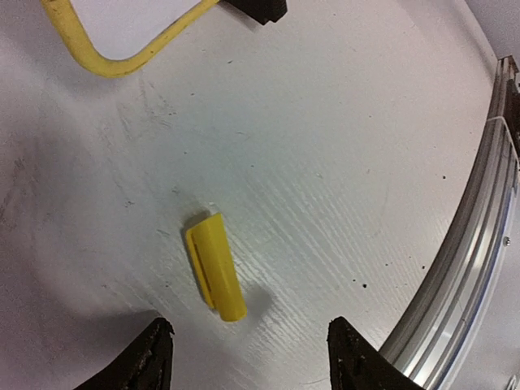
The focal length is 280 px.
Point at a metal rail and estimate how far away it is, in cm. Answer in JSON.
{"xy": [479, 244], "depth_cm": 18.7}
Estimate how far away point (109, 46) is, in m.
0.067
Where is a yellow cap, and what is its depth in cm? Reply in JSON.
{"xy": [215, 266], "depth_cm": 10.0}
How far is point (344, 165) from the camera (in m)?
0.141
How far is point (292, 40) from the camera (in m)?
0.138
